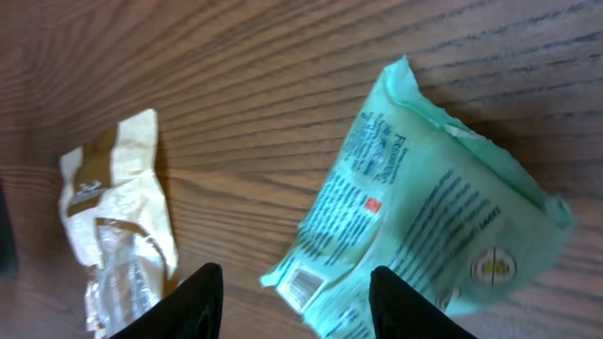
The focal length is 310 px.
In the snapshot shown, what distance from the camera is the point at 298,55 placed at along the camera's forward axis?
0.145 metres

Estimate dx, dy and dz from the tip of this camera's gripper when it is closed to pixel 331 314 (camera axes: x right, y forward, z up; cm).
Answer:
(1.4, 3.8, -2.9)

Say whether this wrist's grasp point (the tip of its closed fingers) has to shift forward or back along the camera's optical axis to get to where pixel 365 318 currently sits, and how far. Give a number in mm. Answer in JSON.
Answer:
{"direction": "forward", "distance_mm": 29}

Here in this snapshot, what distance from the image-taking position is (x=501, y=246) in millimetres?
89

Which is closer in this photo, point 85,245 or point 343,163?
point 343,163

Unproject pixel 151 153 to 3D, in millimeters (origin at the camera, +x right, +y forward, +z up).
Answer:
(-98, 202, 9)

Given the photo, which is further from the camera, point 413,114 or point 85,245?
point 85,245

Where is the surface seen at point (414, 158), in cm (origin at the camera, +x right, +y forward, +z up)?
(3.8, 10.1, 0.3)

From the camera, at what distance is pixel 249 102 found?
0.164m

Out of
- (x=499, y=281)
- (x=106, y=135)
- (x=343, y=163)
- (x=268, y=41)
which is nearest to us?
(x=499, y=281)

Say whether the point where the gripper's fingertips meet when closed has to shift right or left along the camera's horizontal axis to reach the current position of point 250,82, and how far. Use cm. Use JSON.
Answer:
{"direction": "left", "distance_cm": 2.6}

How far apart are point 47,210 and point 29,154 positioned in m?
0.064

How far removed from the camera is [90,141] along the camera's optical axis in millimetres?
256

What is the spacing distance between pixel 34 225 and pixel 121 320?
0.224 metres

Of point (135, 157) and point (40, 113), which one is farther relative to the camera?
point (40, 113)

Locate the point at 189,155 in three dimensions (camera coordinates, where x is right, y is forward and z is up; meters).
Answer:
(-0.070, 0.195, 0.008)

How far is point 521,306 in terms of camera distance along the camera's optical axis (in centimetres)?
11.4

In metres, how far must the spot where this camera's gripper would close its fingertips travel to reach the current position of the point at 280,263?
0.054

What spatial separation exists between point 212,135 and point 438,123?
128 millimetres

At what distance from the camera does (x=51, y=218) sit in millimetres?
326

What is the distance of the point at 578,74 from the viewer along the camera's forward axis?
9.6 centimetres

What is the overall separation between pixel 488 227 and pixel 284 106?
0.102m

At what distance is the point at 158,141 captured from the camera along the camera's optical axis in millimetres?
210

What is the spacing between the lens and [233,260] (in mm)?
190

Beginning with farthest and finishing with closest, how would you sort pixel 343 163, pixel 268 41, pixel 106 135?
pixel 106 135, pixel 268 41, pixel 343 163

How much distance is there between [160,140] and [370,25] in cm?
15.4

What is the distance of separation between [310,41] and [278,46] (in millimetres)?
18
